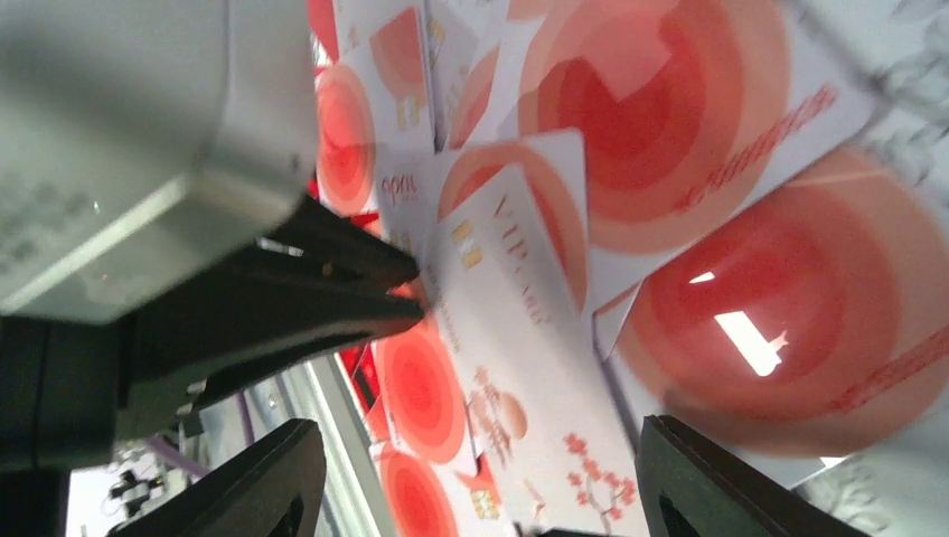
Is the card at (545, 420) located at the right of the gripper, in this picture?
yes
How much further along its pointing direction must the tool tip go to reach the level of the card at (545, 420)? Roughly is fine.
0.02 m
